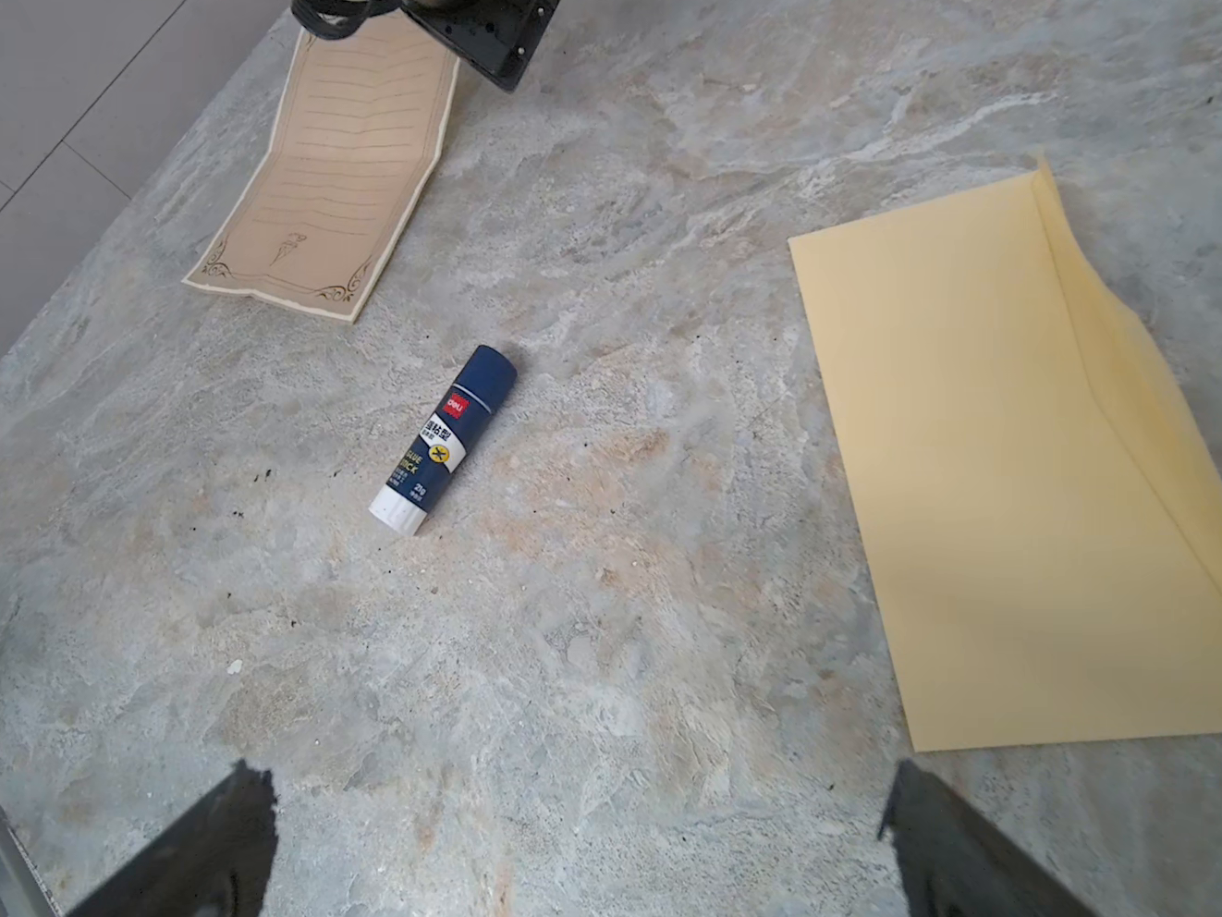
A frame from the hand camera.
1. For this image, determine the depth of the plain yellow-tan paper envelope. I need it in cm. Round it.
24
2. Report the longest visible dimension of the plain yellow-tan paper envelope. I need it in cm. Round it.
22
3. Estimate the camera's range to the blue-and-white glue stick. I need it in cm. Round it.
31
